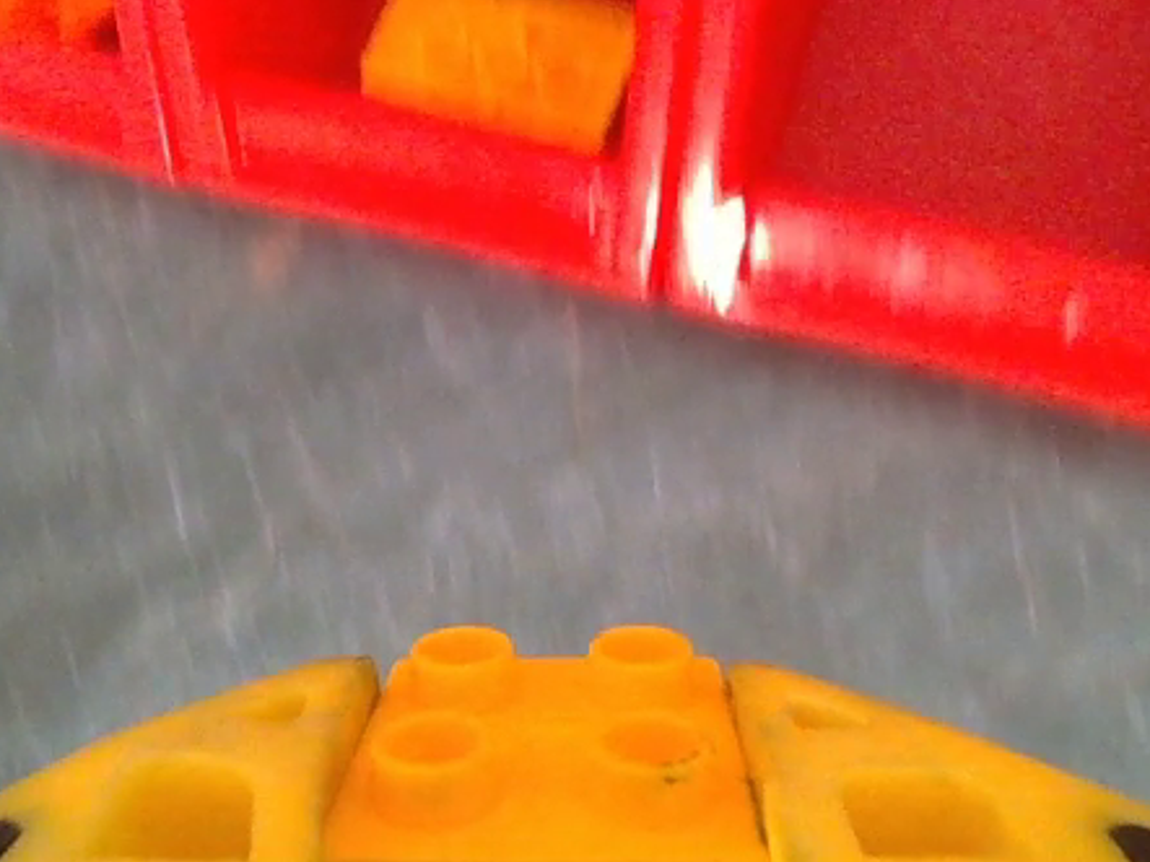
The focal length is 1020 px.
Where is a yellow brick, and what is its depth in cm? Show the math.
Position in the image: (538, 811)
Endpoints: (338, 797), (748, 797)
Size in the image = 748 − 338 = 410 px
Real size ≈ 2.8 cm
Depth = focal length × real size ÷ size in the image = 1020 × 2.8 ÷ 410 = 7.0 cm
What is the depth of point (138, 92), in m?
0.23
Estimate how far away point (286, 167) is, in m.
0.23
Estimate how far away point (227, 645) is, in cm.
24.3
